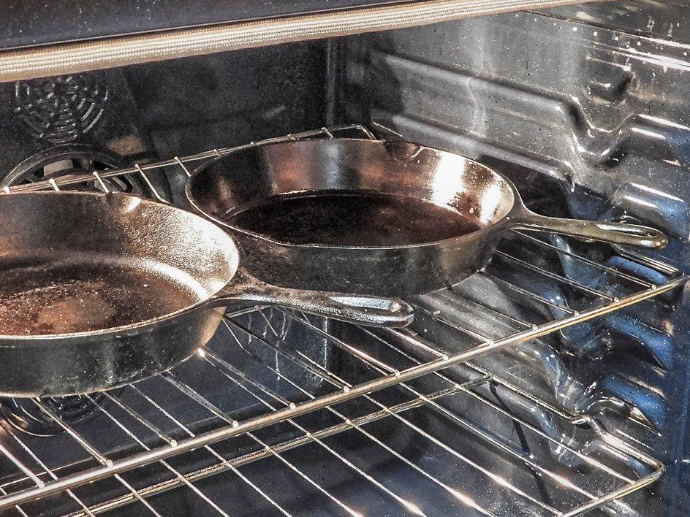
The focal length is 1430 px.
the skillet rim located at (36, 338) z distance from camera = 90.9 cm.
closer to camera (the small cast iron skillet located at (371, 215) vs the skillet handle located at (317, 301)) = The skillet handle.
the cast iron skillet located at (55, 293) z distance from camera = 109.4 cm.
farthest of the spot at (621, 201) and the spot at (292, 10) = The spot at (621, 201).
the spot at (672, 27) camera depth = 112.6 cm.
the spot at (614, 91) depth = 118.6 cm.
